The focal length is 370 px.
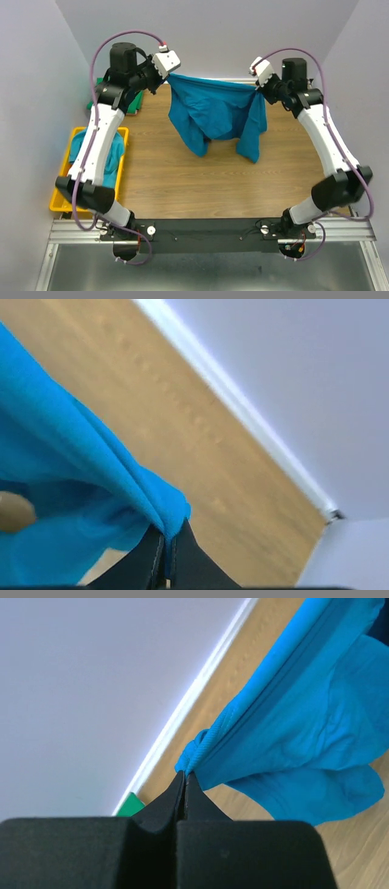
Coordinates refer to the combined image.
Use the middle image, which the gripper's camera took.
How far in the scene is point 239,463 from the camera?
22.77 inches

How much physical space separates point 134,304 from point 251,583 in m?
0.446

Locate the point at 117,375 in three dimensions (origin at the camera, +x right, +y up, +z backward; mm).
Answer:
(-103, 93, -499)

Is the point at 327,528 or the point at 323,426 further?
the point at 327,528

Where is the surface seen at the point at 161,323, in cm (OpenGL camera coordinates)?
(-4.9, 17.7, -55.3)

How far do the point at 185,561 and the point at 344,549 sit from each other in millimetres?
616

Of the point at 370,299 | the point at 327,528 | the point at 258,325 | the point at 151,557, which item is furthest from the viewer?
the point at 327,528

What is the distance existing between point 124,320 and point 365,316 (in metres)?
0.308

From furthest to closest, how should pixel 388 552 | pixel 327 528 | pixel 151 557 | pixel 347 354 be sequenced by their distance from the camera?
pixel 327 528 → pixel 388 552 → pixel 347 354 → pixel 151 557

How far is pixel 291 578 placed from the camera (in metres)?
0.587

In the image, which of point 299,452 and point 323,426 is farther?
point 299,452

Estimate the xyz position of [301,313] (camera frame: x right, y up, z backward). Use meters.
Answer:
(0.136, 0.167, -0.483)

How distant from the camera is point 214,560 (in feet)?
1.704

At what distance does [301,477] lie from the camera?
642mm

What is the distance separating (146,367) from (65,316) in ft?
0.400

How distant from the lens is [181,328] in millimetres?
570

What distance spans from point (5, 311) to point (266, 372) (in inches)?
14.09

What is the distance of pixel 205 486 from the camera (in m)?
0.536

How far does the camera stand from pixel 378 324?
17.31 inches

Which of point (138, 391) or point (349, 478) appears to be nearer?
point (138, 391)

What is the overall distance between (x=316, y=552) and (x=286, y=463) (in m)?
0.165

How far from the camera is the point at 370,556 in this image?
58.9 cm

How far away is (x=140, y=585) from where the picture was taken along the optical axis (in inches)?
3.03
